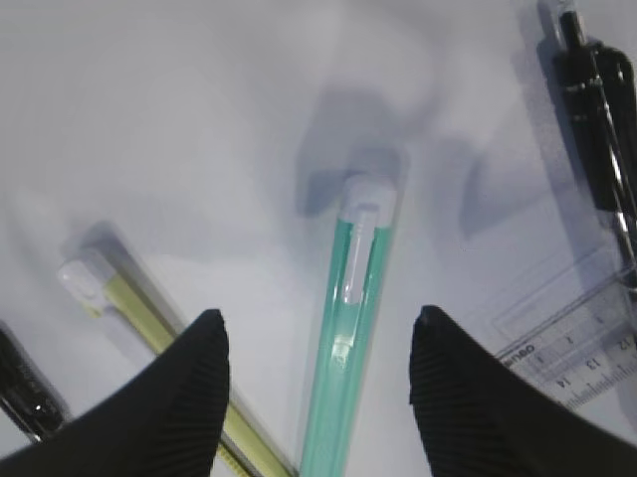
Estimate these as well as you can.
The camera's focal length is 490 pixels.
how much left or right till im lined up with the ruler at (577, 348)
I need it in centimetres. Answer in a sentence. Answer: For the fingers to line up with the ruler at (577, 348), the hand should shift 7.7 centimetres right.
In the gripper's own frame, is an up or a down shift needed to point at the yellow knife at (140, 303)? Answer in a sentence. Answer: To aim directly at the yellow knife at (140, 303), the end effector must shift, in its own frame, down.
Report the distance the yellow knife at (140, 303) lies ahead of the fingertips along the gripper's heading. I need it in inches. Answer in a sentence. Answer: Along the tool axis, the yellow knife at (140, 303) sits beyond the tool tip by 1.6 inches.
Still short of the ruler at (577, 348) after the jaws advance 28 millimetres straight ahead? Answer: no
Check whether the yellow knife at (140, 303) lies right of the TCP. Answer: no
